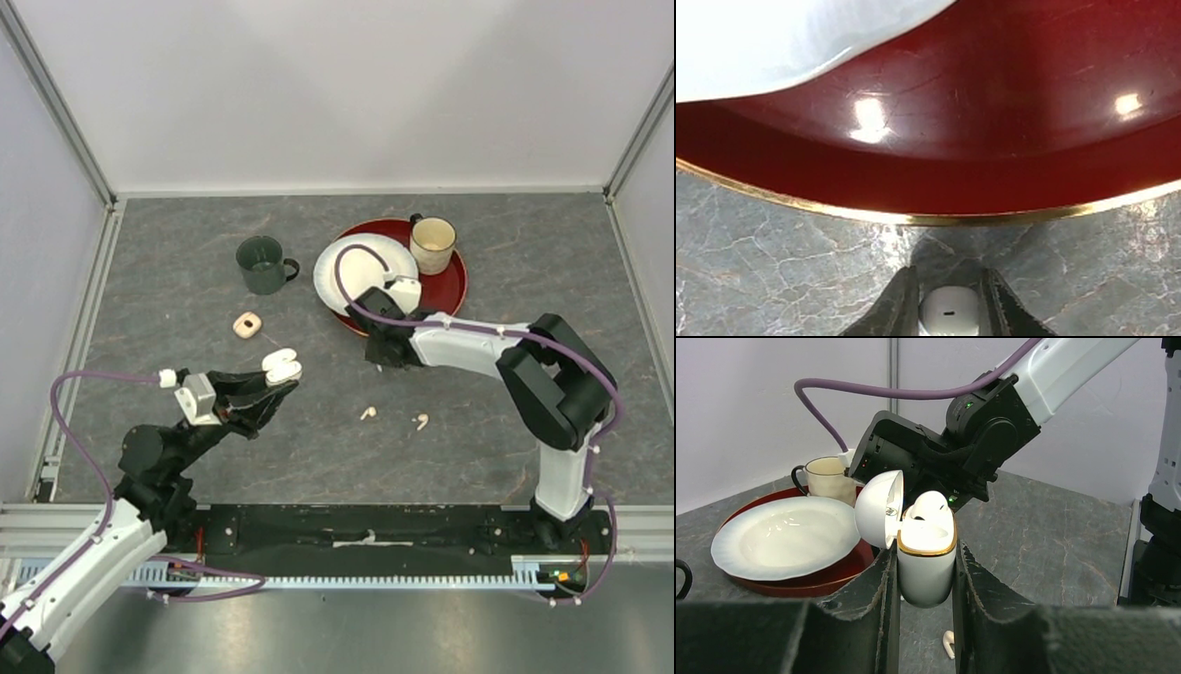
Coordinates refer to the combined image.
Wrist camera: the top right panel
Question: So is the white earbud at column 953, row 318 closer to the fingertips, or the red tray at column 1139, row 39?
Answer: The white earbud

